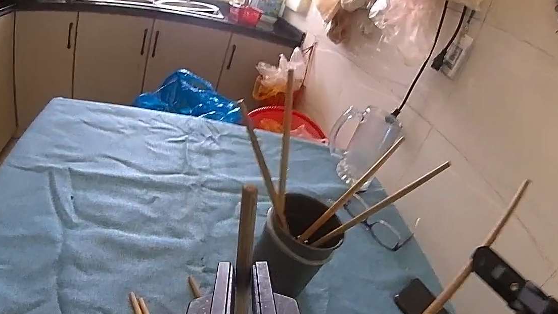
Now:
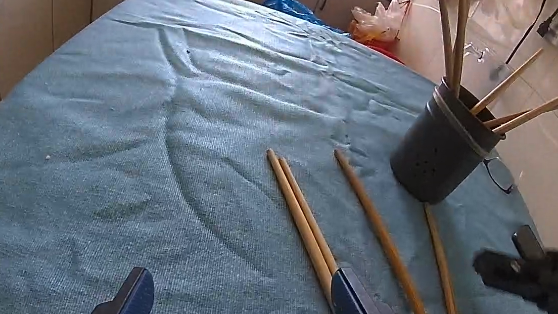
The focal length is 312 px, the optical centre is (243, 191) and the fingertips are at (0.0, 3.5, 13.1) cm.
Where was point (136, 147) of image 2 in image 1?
[39, 306]
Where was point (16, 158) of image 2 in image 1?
out of view
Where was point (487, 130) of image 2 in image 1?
[313, 250]
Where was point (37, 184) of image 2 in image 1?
out of view
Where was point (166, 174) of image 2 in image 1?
out of view
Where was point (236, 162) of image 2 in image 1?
[106, 309]
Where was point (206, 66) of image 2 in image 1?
[86, 213]
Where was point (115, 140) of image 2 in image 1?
[24, 302]
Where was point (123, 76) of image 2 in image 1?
[23, 238]
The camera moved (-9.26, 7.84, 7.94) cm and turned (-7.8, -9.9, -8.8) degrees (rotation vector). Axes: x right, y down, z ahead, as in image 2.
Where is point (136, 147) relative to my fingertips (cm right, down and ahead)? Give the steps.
Match in image 1: (39, 306)
Lens distortion: too large to triangulate
Depth by eye: about 20.1 cm
Right of the camera: about -7.2 cm
Down from the camera: about -3.0 cm
From the fingertips = (right, down, depth) - fingertips = (-7.2, -3.0, 20.1) - (0.0, 3.5, 13.1) = (-7.2, -6.5, 7.0) cm
Between the fingers? no
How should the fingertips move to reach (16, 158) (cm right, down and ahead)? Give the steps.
Match in image 1: out of view, so can't triangulate
Depth by eye: about 16.3 cm
Right of the camera: about -14.8 cm
Down from the camera: about -2.1 cm
From the fingertips = (right, down, depth) - fingertips = (-14.8, -2.1, 16.3) - (0.0, 3.5, 13.1) = (-14.8, -5.6, 3.2) cm
Between the fingers? no
